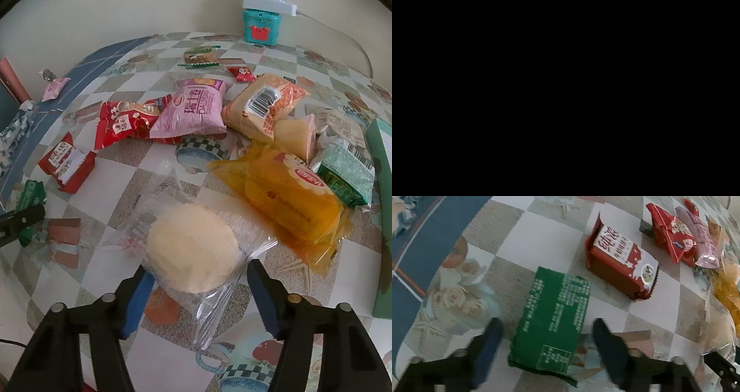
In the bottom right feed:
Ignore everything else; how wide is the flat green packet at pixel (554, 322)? 41 mm.
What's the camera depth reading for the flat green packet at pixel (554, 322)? 104 mm.
